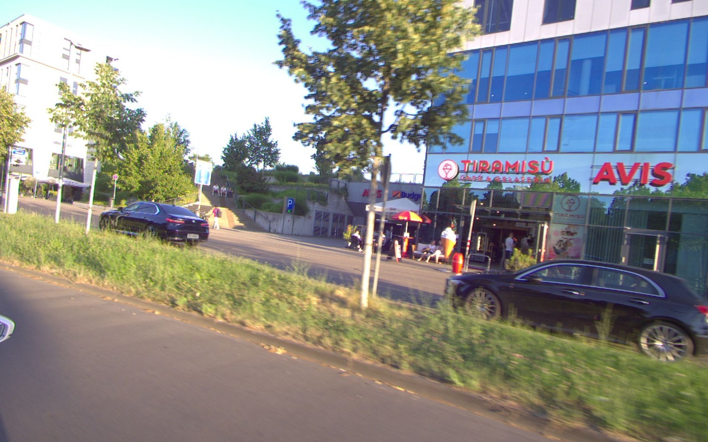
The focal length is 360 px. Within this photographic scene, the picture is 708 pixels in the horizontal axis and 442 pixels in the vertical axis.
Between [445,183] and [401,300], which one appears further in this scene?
[445,183]

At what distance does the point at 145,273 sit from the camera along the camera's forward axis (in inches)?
266

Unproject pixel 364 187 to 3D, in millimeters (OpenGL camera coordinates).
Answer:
(890, 4161, -36014)

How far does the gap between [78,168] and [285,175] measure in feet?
173

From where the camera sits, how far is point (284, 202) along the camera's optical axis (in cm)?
2972

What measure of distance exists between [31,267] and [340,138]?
6067 millimetres

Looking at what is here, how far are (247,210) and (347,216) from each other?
10.3m

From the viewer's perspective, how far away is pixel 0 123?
17.3 meters

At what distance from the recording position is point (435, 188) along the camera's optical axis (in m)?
19.3

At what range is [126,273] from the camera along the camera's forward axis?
6.13 m

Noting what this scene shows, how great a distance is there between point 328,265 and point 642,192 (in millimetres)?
13041

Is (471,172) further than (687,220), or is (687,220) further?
(687,220)

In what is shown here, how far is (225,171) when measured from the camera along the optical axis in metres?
52.0

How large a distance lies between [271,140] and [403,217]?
2670cm

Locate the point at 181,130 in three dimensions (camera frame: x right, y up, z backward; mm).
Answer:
(-18728, 10457, -39150)

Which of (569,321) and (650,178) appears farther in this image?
(650,178)

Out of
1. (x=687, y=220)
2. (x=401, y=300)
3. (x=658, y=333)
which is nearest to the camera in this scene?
(x=658, y=333)

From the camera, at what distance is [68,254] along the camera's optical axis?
7811 mm

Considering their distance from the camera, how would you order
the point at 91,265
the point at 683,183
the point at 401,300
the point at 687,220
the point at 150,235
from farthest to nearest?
1. the point at 687,220
2. the point at 683,183
3. the point at 150,235
4. the point at 401,300
5. the point at 91,265

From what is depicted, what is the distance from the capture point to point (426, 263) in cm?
1780

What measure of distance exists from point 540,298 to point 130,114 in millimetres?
12625

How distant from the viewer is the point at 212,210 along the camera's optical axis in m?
30.6

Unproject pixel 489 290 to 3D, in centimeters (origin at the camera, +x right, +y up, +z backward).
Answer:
(255, -108, -692)
